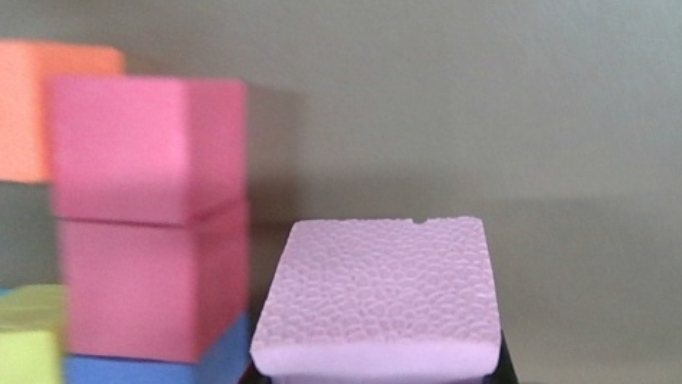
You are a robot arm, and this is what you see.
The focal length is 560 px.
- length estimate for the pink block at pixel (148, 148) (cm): 8.3
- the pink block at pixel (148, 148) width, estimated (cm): 5.8
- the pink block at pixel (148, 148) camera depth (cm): 22.3
